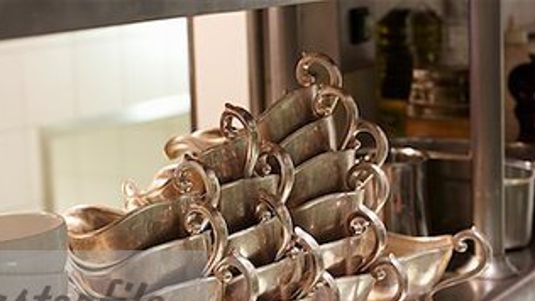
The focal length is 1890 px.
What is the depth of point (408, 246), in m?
1.648
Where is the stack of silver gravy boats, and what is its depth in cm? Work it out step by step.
Pixel: (264, 244)
Edge pixels: (78, 291), (474, 230)
Size in the image = √((474 − 78)² + (291 − 230)²) = 401 px
Physical size ≈ 31.5 cm
Distance from the camera = focal length × physical size ÷ size in the image = 1890 × 31.5 ÷ 401 = 148.5 cm
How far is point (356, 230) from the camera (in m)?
1.555
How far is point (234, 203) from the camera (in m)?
1.493
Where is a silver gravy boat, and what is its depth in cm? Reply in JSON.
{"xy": [429, 271], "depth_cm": 162.1}
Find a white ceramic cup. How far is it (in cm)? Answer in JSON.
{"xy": [5, 244], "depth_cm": 134.2}
